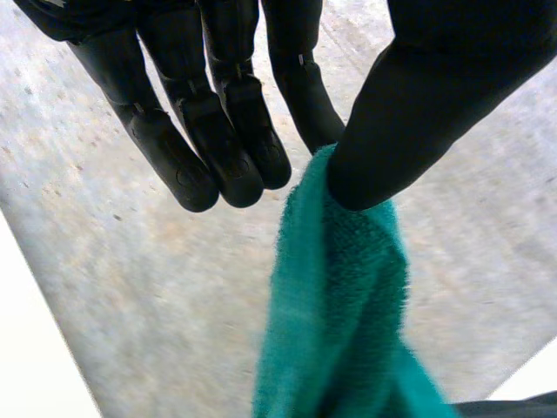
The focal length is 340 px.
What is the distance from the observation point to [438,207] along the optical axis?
0.505 metres

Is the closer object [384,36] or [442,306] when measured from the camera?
[442,306]

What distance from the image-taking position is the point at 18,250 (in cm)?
46.5

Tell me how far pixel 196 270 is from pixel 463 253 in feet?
1.246

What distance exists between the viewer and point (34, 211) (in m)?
0.482

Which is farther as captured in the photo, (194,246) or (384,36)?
(384,36)

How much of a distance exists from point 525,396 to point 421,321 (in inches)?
5.24

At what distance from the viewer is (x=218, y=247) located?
18.68 inches

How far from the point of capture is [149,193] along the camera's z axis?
491 mm

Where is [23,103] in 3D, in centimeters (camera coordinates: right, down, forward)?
(-39.5, -16.8, 52.3)

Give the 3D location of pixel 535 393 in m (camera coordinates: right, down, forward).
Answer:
(0.298, 0.211, 0.394)

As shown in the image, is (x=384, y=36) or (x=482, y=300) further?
(x=384, y=36)

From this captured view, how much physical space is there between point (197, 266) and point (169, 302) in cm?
5.9

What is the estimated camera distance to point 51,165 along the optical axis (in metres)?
0.501

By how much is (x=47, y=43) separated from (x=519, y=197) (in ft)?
2.573

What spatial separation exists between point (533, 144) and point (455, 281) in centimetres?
27.1

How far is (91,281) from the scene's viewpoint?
18.02 inches

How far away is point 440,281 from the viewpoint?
477 mm

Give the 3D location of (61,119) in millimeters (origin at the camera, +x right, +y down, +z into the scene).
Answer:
(-334, -141, 519)

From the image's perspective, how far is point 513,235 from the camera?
50.3 cm

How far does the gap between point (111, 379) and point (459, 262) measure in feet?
1.617
